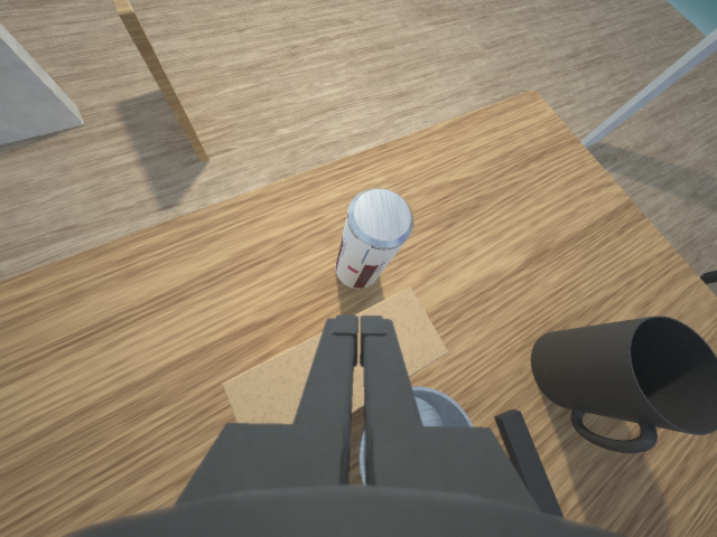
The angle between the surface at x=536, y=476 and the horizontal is 0°.
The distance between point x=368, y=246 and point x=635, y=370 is 33.5 cm.
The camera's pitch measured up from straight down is 21°.
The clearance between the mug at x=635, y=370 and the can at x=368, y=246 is 20.8 cm.
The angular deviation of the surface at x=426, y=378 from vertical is 90°.
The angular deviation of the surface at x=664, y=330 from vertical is 1°.
